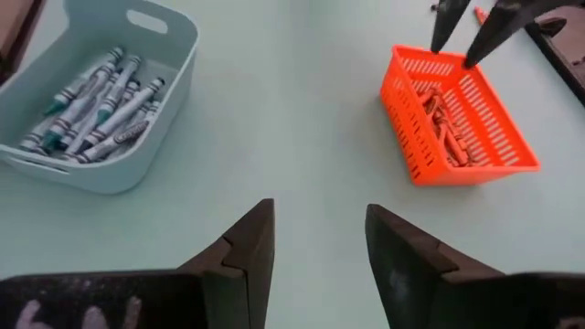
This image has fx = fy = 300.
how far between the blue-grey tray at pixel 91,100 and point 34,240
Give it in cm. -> 10.5cm or so.
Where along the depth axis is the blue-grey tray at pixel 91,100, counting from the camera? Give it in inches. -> About 8.8in from the camera.
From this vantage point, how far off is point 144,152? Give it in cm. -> I'd say 18.5cm.
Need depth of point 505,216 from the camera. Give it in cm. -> The depth is 30.0cm.
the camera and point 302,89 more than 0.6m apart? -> nope
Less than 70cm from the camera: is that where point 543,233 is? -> yep
